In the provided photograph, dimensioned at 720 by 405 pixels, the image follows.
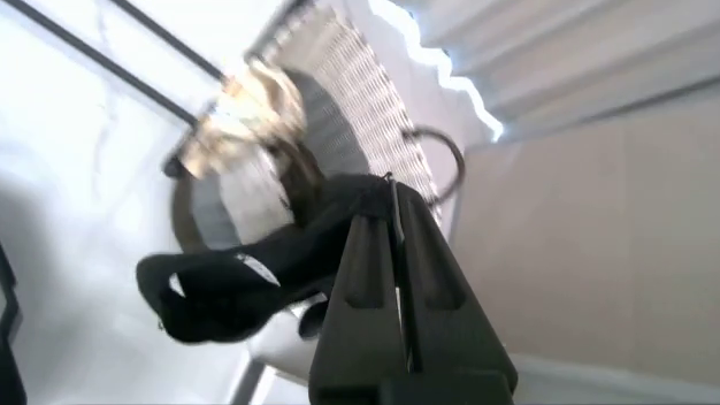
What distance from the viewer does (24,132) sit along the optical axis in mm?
675

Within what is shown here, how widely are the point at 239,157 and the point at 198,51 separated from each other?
606mm

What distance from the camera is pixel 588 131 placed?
3.998 feet

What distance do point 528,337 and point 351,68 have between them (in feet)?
2.859

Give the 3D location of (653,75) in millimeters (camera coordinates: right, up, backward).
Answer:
(854, 370, -1071)

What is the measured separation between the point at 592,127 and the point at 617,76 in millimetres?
167

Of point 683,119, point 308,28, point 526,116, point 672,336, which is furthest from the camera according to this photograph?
point 526,116

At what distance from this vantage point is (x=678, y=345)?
821 millimetres

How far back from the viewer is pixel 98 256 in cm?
70.8

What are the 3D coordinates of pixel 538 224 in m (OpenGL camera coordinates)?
(0.567, -0.071, -1.177)

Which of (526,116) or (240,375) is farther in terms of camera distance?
(526,116)

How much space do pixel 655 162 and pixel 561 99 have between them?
35.2 centimetres

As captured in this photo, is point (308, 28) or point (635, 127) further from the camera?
point (635, 127)

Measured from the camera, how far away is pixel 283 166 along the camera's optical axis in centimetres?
45.6

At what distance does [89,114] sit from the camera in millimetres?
742

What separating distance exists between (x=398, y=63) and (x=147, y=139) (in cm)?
89.6

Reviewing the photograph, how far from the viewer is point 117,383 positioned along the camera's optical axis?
687 mm

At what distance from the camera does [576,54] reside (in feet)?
3.654

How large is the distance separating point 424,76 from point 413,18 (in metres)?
0.207

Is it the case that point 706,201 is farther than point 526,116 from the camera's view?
No

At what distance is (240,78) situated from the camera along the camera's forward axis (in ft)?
1.385

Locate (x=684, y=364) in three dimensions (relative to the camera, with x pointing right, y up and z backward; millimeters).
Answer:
(705, -351, -798)

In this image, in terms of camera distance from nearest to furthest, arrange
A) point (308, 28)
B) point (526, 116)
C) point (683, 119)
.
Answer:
point (308, 28)
point (683, 119)
point (526, 116)
